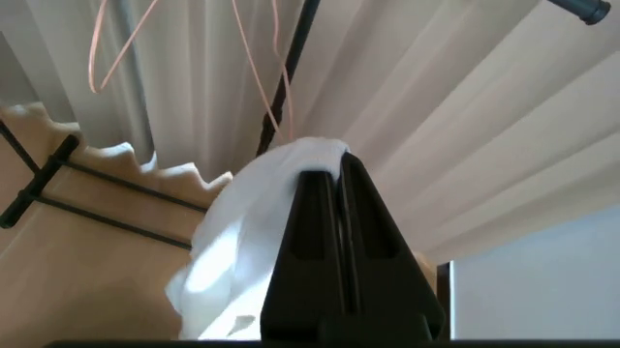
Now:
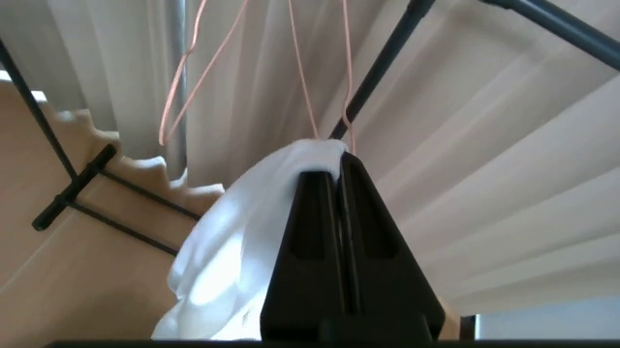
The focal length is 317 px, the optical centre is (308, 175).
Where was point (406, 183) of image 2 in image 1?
[368, 139]
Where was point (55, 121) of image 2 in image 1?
[7, 116]
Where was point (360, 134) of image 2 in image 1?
[319, 96]
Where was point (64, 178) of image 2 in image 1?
[27, 174]
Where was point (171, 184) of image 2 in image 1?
[142, 168]
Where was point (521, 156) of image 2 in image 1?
[468, 98]
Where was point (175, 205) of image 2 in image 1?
[149, 189]
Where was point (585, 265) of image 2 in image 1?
[538, 199]
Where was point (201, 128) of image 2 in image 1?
[160, 106]
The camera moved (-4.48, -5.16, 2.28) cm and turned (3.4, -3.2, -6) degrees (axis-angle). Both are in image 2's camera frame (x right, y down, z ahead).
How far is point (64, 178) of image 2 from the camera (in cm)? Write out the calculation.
Match in image 1: (27, 174)
Lens distortion: small
Without the rotation = (27, 174) rotated by (-3.4, 3.2, 6) degrees = (58, 165)
Parallax in y = 165 - 178 = -13 px
Pixels from centre = 165 - 175 = -10 px
Depth = (focal length · move down - pixels from centre · move ahead) / parallax = (317 · (-5.16) - (-10) · 2.28) / (-13) = (-1635.72 - (-22.8)) / (-13) = -1612.92 / (-13) = 124.1 cm
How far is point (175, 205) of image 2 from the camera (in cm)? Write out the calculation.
Match in image 1: (149, 189)
Lens distortion: small
Without the rotation = (149, 189) rotated by (-3.4, 3.2, 6) degrees = (169, 192)
Parallax in y = 192 - 205 = -13 px
Pixels from centre = 192 - 175 = 17 px
Depth = (focal length · move down - pixels from centre · move ahead) / parallax = (317 · (-5.16) - 17 · 2.28) / (-13) = (-1635.72 - 38.76) / (-13) = -1674.48 / (-13) = 128.8 cm
